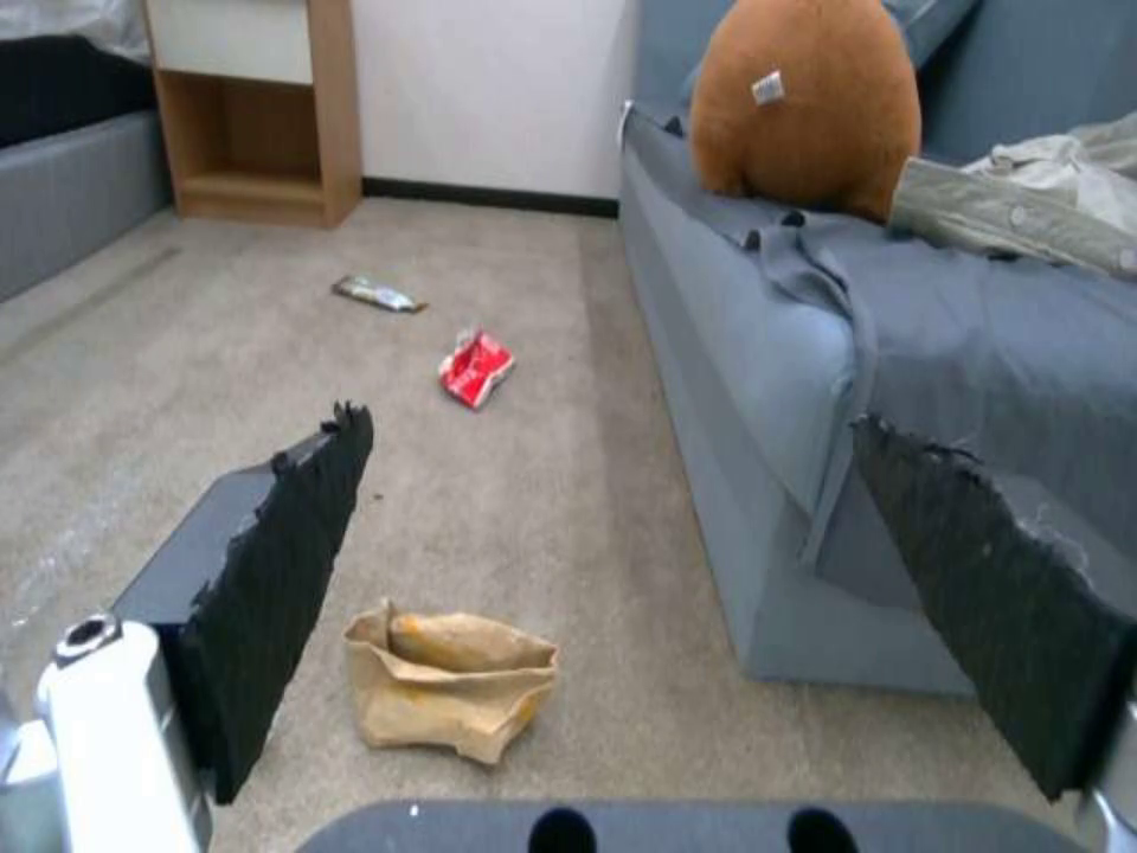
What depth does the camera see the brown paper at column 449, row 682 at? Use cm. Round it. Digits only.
52
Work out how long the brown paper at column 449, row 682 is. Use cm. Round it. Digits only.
18
